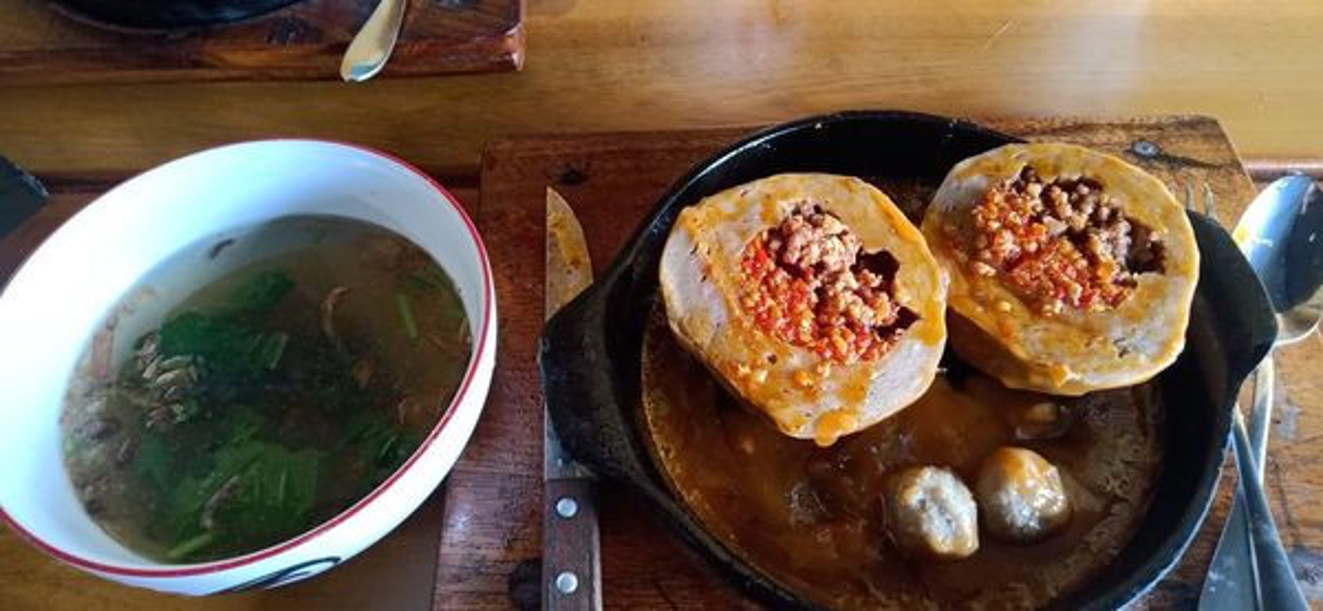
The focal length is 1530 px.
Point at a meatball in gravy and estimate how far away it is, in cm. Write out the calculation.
Location: (1022, 495)
Endpoints: (993, 453), (1048, 534)
Apparent size = √((1048 - 993)² + (534 - 453)²) = 98 px
Physical size ≈ 2.9 cm
Depth = focal length × physical size / apparent size = 1530 × 2.9 / 98 = 45.3 cm
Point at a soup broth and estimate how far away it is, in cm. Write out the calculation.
Location: (265, 393)
Endpoints: (84, 504), (450, 283)
Apparent size = √((450 - 84)² + (504 - 283)²) = 428 px
Physical size ≈ 13.3 cm
Depth = focal length × physical size / apparent size = 1530 × 13.3 / 428 = 47.5 cm
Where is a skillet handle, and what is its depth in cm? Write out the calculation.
Location: (589, 389)
Endpoints: (569, 303), (611, 477)
Apparent size = √((611 - 569)² + (477 - 303)²) = 179 px
Physical size ≈ 5.4 cm
Depth = focal length × physical size / apparent size = 1530 × 5.4 / 179 = 46.2 cm
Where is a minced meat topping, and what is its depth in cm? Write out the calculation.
Location: (1061, 243)
Endpoints: (973, 219), (1163, 270)
Apparent size = √((1163 - 973)² + (270 - 219)²) = 197 px
Physical size ≈ 6.2 cm
Depth = focal length × physical size / apparent size = 1530 × 6.2 / 197 = 48.2 cm
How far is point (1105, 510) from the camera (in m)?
0.463
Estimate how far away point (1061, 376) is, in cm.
46.1
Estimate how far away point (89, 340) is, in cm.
47.7
